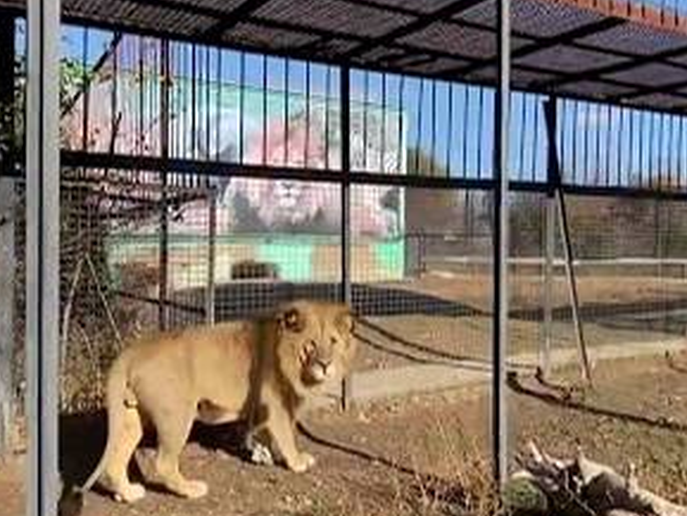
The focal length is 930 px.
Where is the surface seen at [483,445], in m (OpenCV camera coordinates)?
(1.13, 1.50, 7.38)

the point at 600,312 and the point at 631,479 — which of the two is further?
the point at 600,312

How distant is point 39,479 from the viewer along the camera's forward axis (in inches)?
175

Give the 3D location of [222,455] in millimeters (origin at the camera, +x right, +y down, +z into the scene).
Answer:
(-902, 1487, 7138)

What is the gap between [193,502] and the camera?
5.95m

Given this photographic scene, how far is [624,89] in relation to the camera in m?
10.4

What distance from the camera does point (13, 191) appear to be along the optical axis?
21.0 ft

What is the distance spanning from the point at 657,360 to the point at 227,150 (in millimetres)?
6365

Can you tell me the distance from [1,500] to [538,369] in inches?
254

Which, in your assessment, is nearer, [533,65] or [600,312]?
[533,65]

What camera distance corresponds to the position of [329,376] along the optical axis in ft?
20.7

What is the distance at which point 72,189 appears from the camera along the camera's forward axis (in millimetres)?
7258

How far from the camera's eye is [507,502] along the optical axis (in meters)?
5.73

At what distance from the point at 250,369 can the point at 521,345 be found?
5984 millimetres

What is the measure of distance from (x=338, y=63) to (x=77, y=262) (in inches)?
126

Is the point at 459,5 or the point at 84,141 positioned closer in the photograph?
the point at 459,5

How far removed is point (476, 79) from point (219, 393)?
5.18 metres

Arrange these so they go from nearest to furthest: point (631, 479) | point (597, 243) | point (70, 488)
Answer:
point (631, 479)
point (70, 488)
point (597, 243)

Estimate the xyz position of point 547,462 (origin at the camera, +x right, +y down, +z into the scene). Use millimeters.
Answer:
(1105, 1103, 4953)

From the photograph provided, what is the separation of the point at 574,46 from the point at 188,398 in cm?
463

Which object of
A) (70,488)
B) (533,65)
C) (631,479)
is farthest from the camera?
(533,65)

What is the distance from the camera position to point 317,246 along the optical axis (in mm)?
10165

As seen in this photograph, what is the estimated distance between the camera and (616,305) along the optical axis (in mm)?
12752
